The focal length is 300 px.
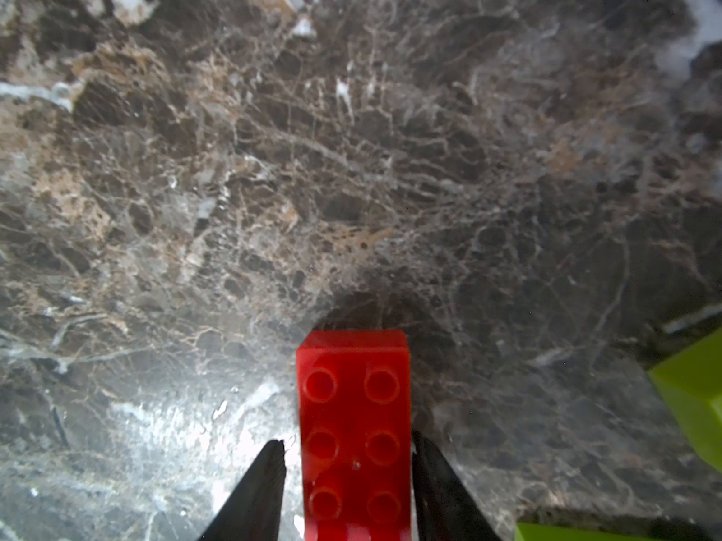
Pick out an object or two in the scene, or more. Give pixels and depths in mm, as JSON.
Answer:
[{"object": "red brick", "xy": [354, 421], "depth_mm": 81}]

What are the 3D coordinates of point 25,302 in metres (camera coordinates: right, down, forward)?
(-0.126, 0.011, 0.107)

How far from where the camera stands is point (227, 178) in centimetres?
10.0

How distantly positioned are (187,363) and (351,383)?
65 millimetres

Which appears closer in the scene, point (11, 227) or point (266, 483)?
point (266, 483)

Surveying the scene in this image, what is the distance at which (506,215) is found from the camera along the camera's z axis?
0.097 meters

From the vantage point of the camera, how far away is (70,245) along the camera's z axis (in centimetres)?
10.5

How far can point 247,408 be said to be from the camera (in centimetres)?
10.6

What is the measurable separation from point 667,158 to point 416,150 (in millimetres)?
72

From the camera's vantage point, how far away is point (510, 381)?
3.98 inches

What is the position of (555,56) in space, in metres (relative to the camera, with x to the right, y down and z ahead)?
(0.056, -0.058, 0.093)

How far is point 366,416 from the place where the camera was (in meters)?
0.081

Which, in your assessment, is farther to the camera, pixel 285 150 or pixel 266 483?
pixel 285 150

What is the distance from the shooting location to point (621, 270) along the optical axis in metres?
0.097

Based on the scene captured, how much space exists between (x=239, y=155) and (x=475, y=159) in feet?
0.248

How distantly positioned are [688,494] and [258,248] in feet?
0.521

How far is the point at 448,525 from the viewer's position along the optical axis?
0.061m
